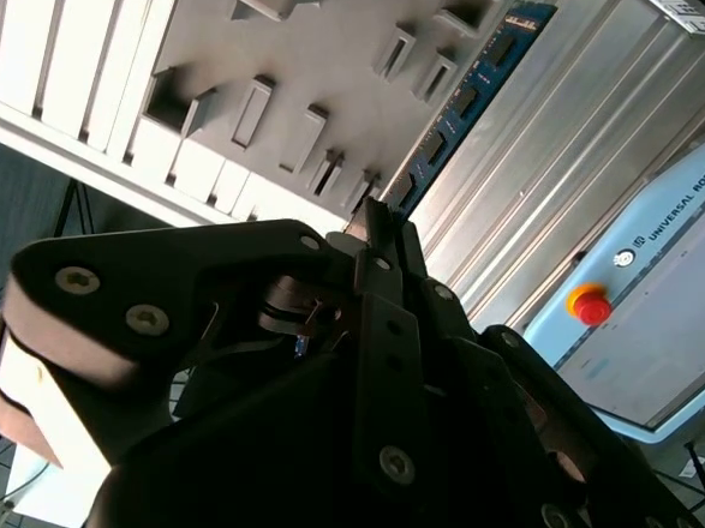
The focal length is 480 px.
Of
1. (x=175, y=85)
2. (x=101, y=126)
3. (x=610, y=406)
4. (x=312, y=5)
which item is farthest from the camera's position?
(x=610, y=406)

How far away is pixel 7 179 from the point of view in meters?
1.355

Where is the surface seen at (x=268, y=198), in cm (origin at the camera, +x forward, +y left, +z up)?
(43.2, 7.6, 5.9)

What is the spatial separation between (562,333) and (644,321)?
0.079 meters

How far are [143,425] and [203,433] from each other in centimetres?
1.4

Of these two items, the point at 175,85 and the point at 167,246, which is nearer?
the point at 167,246

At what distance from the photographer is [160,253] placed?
3.56 inches

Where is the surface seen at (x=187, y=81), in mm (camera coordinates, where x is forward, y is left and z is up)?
(376, 131, 145)

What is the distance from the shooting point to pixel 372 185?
0.397 metres

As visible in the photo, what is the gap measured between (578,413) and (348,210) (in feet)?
1.040

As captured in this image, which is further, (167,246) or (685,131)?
(685,131)

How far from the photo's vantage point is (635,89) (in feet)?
1.228

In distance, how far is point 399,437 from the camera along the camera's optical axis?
72 mm

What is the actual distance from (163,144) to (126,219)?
108.0cm

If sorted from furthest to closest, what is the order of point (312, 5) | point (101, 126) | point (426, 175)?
point (101, 126)
point (312, 5)
point (426, 175)

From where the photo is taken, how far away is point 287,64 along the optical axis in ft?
1.204

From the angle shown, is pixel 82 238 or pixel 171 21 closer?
pixel 82 238

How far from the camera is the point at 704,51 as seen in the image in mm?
360

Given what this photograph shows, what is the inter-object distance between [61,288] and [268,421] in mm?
38

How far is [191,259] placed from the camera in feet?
0.306

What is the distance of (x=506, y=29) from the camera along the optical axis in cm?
15.5

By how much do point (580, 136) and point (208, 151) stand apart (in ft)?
1.033

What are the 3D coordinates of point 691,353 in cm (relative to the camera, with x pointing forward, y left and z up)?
(47.0, -33.8, -8.9)
